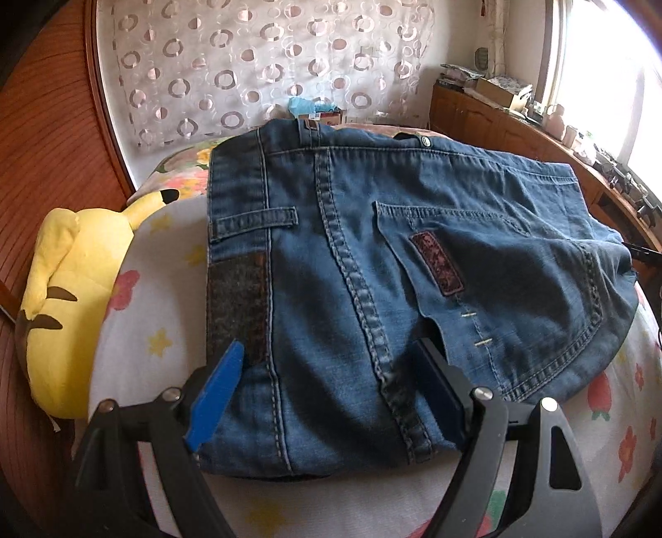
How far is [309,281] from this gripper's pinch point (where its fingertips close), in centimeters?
3.3

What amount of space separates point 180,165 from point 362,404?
105.2 centimetres

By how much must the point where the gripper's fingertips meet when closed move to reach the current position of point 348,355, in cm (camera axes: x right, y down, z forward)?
(0.9, 0.0, -2.5)

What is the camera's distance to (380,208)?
6.62 inches

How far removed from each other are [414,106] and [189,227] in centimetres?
211.5

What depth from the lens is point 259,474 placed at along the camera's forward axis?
3.04 inches

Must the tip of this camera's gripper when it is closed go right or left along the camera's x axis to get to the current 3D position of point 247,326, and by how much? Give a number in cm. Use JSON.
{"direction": "left", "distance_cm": 4.1}

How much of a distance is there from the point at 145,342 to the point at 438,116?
226.9cm

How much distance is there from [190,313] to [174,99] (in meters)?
1.849

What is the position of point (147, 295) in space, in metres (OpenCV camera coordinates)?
(-0.131, 0.015, 0.151)

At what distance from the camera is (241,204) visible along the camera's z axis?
0.157m

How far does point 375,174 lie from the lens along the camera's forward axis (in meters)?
0.179

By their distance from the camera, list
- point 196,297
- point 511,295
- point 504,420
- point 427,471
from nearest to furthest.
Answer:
point 504,420
point 427,471
point 511,295
point 196,297

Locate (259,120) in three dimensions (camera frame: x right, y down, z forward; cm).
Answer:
(-48.7, -109.3, 151.0)

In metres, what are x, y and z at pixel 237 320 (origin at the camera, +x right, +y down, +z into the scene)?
(-0.047, 0.024, 0.124)

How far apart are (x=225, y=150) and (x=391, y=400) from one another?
191 mm

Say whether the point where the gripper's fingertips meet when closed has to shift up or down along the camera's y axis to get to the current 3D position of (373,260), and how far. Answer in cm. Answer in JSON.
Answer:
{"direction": "up", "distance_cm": 4.3}

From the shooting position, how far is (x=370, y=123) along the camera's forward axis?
1700 millimetres

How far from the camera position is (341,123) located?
1.481 meters

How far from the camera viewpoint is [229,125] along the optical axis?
4.825 ft

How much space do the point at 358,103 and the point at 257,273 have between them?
192.5 cm

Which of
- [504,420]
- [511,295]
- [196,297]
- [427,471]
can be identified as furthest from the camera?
[196,297]

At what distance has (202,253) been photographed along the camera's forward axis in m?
0.177

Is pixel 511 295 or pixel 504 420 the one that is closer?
pixel 504 420

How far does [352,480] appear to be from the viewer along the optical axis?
0.086 m

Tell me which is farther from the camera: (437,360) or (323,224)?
(323,224)

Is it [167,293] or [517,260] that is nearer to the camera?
[517,260]
